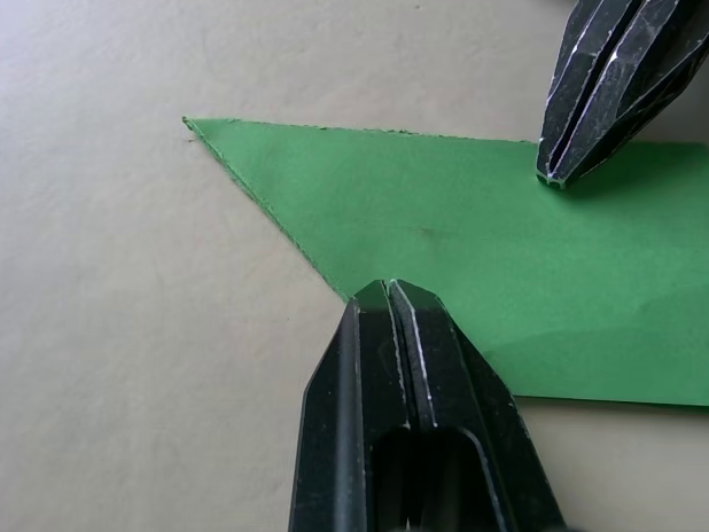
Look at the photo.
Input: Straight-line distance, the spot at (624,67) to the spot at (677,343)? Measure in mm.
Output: I'd say 64 mm.
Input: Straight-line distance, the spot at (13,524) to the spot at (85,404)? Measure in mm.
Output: I'd say 23 mm.
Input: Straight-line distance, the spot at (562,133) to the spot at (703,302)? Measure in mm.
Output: I'd say 50 mm.
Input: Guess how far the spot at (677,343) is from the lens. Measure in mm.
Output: 96 mm from the camera.
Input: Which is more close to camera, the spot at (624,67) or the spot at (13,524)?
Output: The spot at (13,524), it seems.
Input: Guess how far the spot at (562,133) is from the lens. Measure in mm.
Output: Close to 109 mm.
